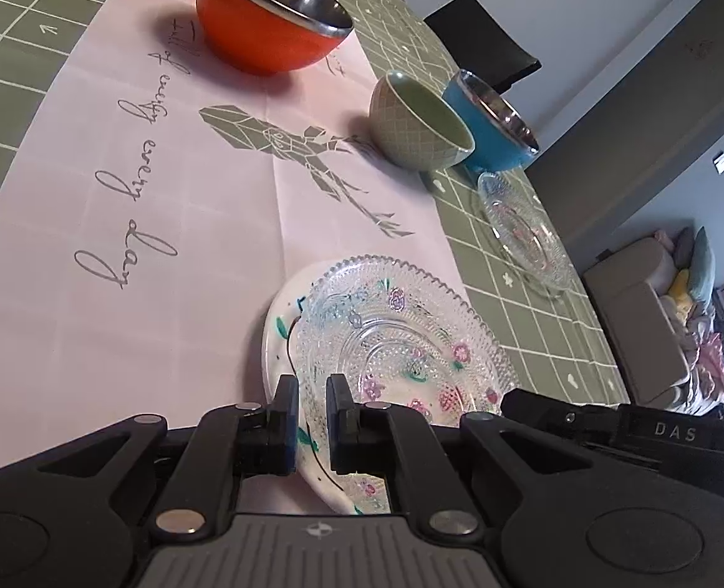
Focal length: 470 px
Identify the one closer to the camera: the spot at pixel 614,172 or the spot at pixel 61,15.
The spot at pixel 61,15.
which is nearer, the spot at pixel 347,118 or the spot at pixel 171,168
The spot at pixel 171,168.
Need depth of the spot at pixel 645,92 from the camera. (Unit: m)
2.212 metres.
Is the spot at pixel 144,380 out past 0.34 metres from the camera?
No.
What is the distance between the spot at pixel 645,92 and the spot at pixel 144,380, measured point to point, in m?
2.985 metres.
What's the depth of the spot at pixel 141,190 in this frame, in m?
0.200 metres.
